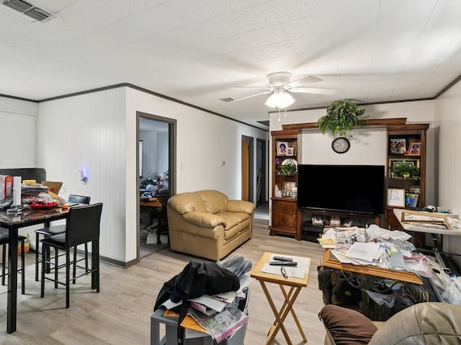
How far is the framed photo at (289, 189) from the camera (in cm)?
545.7
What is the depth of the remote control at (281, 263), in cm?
214.6
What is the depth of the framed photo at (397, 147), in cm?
469.1
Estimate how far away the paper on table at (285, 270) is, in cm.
205.1
